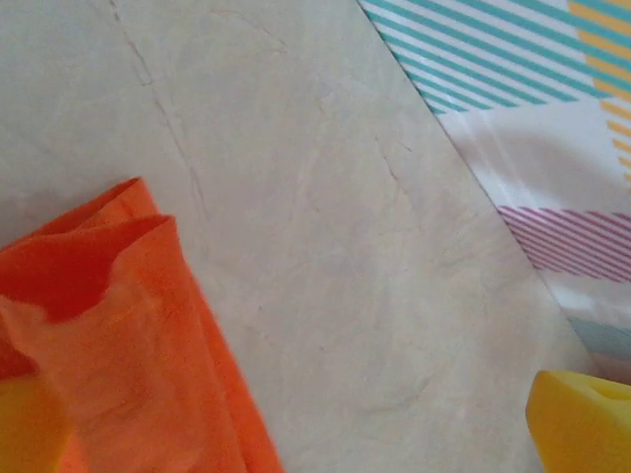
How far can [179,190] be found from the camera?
0.152m

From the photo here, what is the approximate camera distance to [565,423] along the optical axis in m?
0.085

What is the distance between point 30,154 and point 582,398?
0.141 m

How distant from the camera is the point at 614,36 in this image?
0.159 m

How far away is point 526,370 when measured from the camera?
0.363 metres

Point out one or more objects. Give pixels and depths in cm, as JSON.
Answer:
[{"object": "plaid wall", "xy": [535, 82], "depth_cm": 19.2}]

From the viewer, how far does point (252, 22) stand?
0.161 meters

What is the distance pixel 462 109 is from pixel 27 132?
19.0 centimetres

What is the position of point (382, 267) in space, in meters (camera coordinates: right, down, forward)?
(0.033, 0.015, 0.229)

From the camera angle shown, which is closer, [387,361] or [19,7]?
[19,7]

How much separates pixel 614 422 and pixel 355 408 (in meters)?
0.169

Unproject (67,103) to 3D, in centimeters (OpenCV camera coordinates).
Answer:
(-7.1, -3.8, 12.6)

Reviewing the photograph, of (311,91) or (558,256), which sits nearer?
(311,91)

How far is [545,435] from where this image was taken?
0.091 meters

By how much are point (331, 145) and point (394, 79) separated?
0.052m

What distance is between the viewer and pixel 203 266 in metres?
0.162

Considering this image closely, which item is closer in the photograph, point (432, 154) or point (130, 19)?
point (130, 19)

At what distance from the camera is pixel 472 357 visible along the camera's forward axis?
30.3cm
